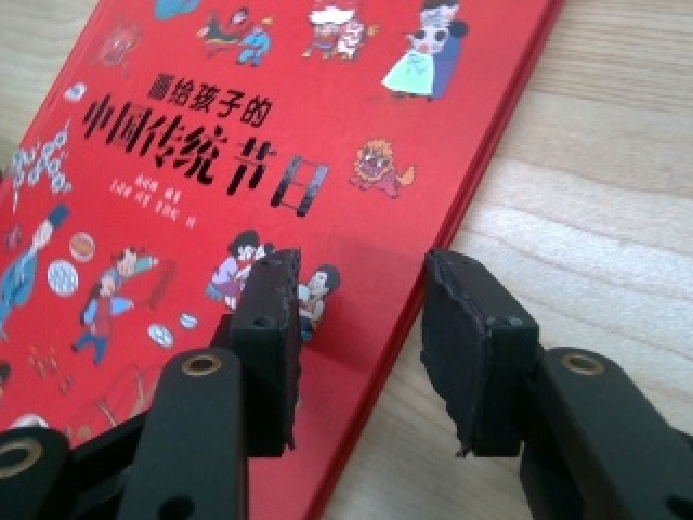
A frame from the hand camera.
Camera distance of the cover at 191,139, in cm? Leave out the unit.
14.6

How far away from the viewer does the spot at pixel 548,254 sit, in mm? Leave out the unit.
109

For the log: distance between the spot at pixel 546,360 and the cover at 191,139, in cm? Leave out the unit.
12.2

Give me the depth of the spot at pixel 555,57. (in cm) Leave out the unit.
12.1

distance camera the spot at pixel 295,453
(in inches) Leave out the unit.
3.9

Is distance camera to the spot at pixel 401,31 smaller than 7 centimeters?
No.

